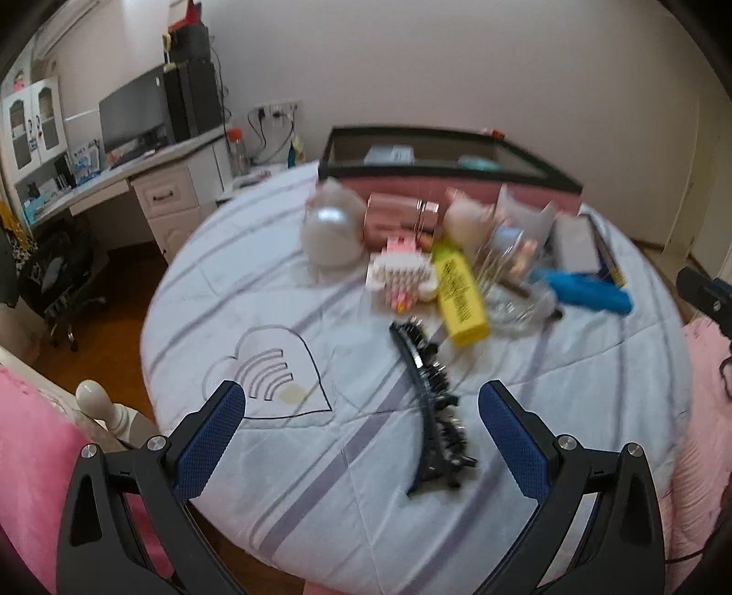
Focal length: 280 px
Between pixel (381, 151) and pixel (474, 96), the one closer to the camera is pixel (381, 151).
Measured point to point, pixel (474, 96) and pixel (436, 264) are 146.6 cm apart.
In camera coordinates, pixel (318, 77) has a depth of 102.5 cm.
